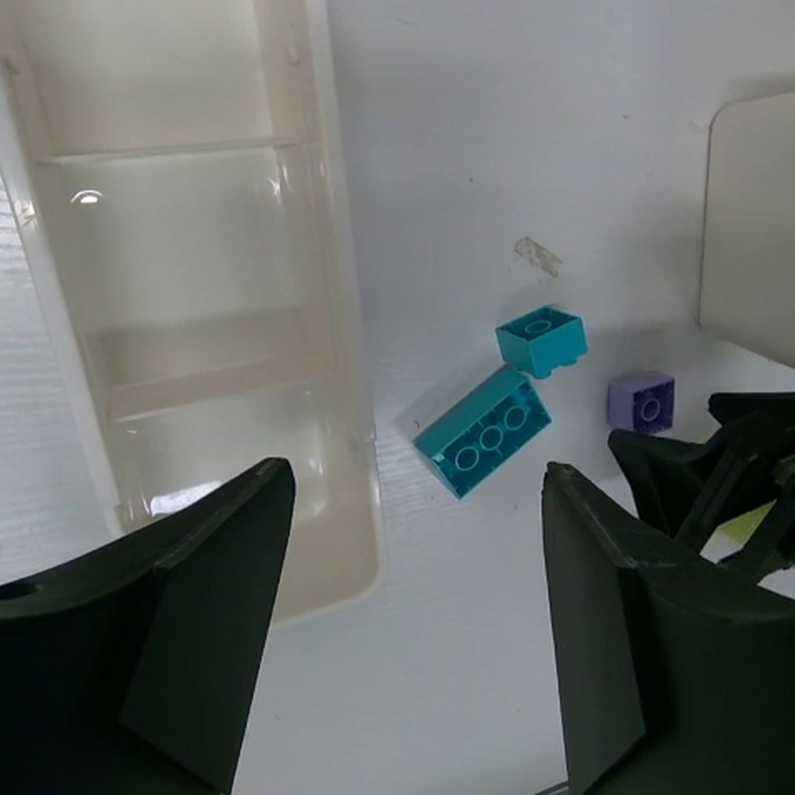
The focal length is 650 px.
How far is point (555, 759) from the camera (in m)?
0.47
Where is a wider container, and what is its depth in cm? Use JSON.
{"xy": [164, 133], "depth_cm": 24.0}
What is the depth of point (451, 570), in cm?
36.9
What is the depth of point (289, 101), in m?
0.24
